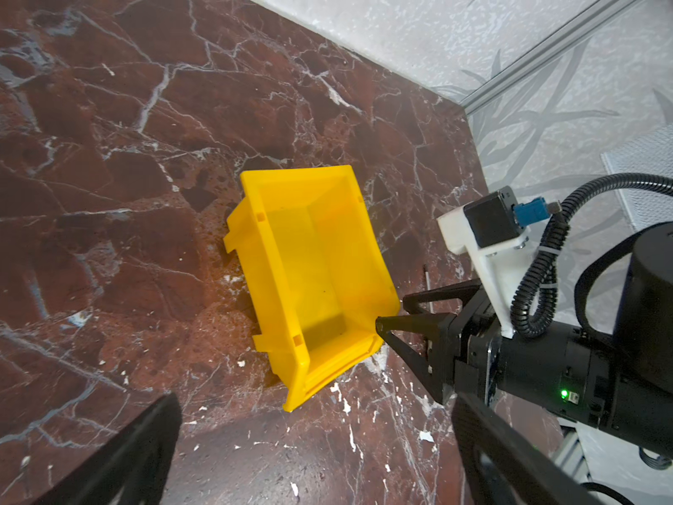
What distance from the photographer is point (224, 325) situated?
246mm

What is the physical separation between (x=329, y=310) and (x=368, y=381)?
3.56 inches

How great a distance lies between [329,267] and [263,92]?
21.4 centimetres

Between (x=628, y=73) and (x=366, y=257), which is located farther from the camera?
(x=628, y=73)

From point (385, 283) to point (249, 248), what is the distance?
0.427ft

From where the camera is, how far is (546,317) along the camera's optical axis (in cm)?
19.8

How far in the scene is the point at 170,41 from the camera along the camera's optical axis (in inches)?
10.96

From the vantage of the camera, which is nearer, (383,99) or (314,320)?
(314,320)

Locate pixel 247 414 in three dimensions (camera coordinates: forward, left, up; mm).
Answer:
(241, 78, -131)

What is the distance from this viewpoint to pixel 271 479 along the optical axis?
0.787 feet

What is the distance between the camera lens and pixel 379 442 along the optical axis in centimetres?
32.0

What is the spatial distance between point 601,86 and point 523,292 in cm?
64.8

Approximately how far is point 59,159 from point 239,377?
214 mm

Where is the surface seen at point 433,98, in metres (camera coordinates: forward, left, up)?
(0.624, -0.206, 0.310)

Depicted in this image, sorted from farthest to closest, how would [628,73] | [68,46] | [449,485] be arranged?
[628,73] > [449,485] > [68,46]

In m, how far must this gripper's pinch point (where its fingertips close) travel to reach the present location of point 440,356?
0.150

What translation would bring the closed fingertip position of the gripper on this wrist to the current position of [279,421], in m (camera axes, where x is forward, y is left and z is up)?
(0.162, 0.045, -0.094)

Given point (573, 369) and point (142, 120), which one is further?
point (142, 120)

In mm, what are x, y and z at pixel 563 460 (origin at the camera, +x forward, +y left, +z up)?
(566, -424, -366)

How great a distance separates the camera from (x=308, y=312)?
0.991 feet

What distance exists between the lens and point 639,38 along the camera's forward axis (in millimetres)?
547

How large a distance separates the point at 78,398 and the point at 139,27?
1.011 feet

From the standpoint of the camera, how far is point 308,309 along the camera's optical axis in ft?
0.994

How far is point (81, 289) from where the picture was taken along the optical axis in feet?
0.624

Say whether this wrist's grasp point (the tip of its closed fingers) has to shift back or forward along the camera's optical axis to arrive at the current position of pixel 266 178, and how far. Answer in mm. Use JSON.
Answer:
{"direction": "forward", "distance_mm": 124}

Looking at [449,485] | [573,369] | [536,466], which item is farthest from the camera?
[449,485]

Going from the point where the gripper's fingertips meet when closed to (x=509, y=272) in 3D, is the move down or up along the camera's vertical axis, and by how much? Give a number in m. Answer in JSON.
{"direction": "up", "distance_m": 0.038}
